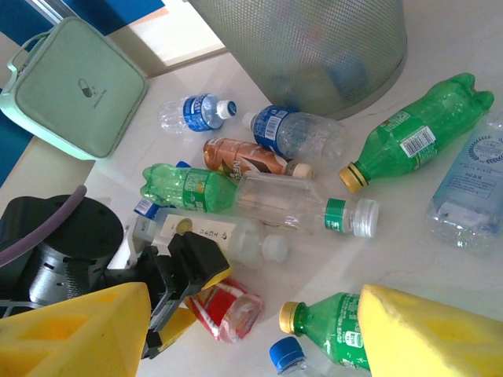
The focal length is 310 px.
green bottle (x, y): (335, 326)
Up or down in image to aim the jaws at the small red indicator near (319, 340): No small red indicator in view.
